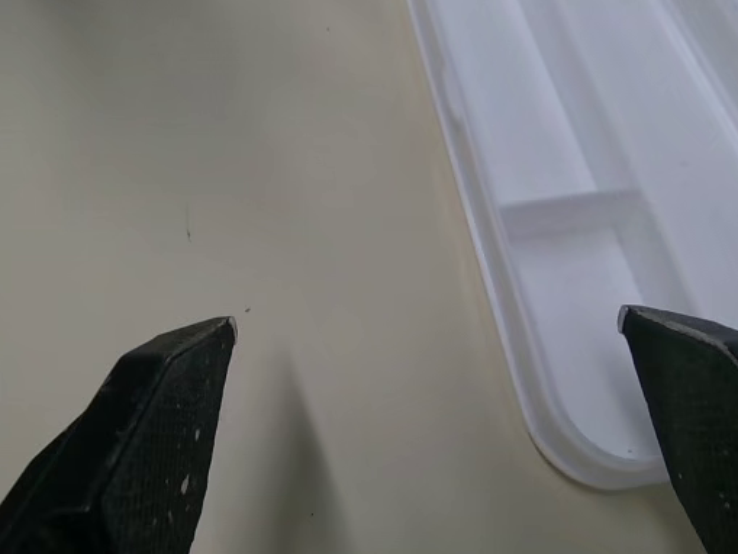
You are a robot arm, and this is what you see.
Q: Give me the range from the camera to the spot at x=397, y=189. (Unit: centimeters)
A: 15.0 cm.
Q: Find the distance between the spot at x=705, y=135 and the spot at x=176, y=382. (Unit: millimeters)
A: 159 mm.
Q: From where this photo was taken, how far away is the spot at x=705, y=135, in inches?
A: 6.4 in.
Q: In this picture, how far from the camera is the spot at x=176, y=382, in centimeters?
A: 7.7 cm.
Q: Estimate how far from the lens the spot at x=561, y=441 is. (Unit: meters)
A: 0.119 m.
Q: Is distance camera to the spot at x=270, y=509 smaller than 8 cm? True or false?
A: False.
